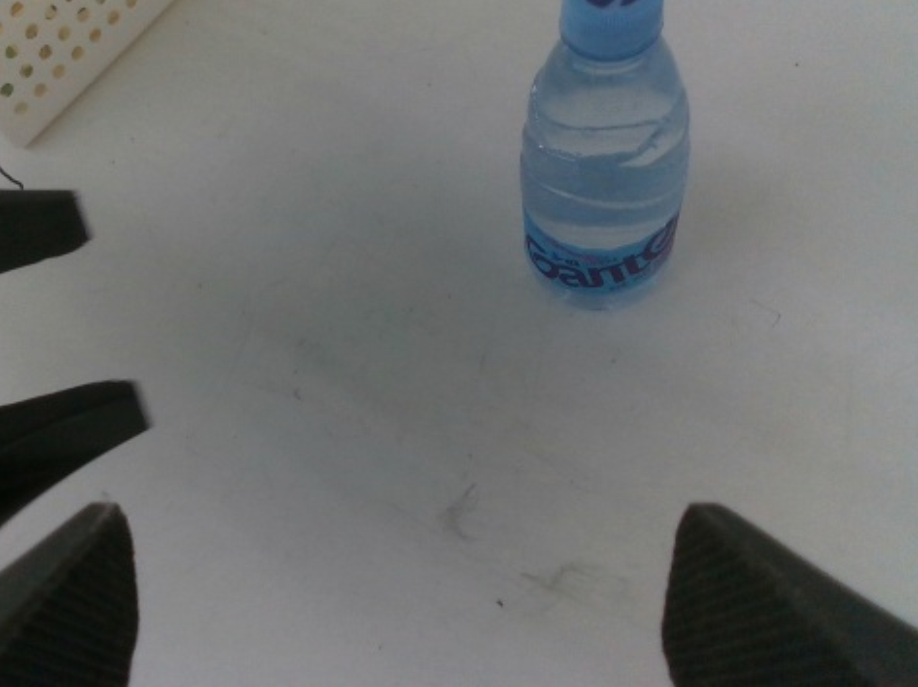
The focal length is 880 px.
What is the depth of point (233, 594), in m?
0.382
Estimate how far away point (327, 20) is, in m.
0.510
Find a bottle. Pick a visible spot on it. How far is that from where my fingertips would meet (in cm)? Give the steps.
Where the fingertips would meet: at (402, 569), depth ~ 11.9 cm
Bottle: at (606, 134), depth ~ 30.0 cm
Ahead = object depth - fingertip depth = 30.0 - 11.9 = 18.1 cm
Right of the fingertips ~ 8.0 cm
Down from the fingertips ~ -10.0 cm
Straight-line distance = sqrt(ahead**2 + right**2 + down**2) = sqrt(18.1**2 + 8.0**2 + (-10.0)**2) = 22.2 cm
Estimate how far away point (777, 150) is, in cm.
42.1
